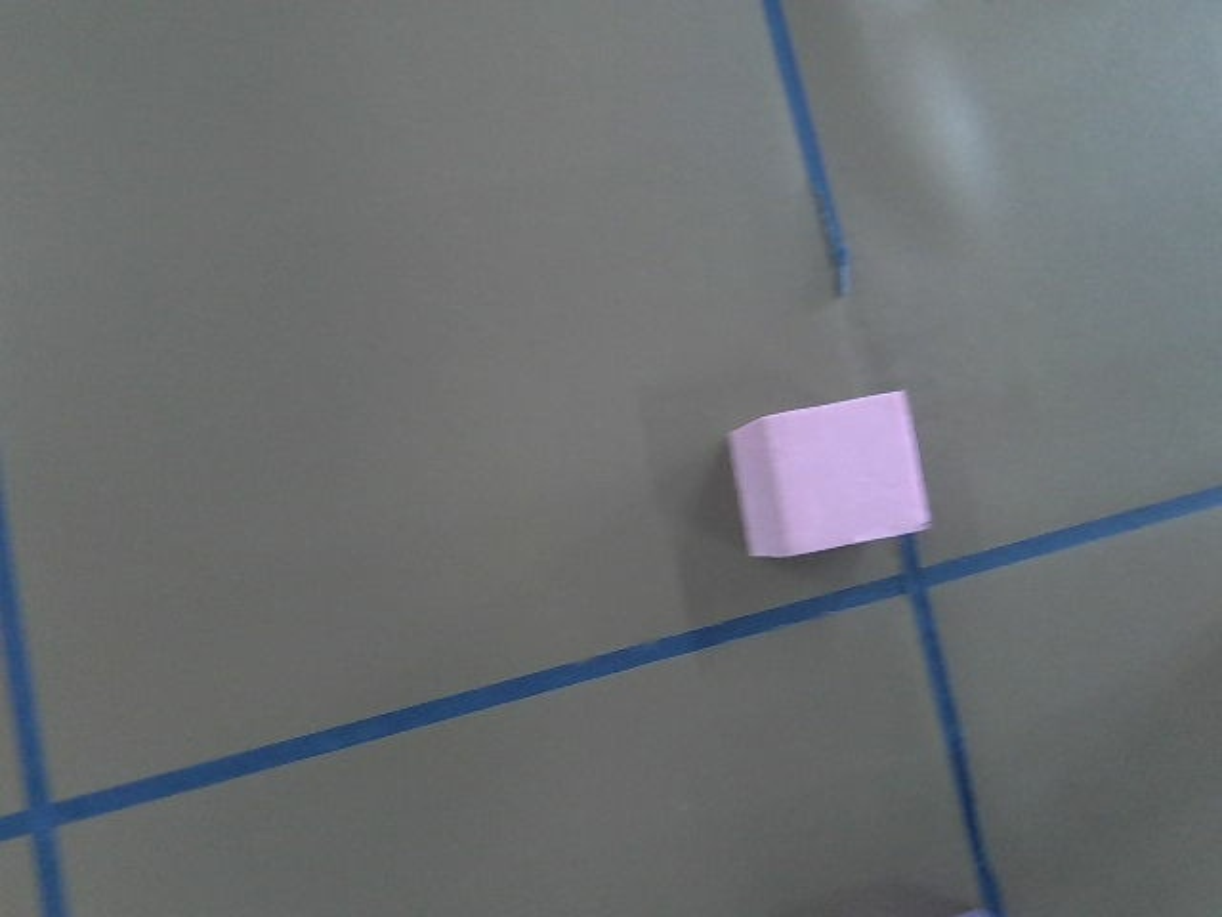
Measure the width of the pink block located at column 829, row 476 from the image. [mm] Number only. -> 79
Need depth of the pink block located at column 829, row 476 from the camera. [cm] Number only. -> 36.9
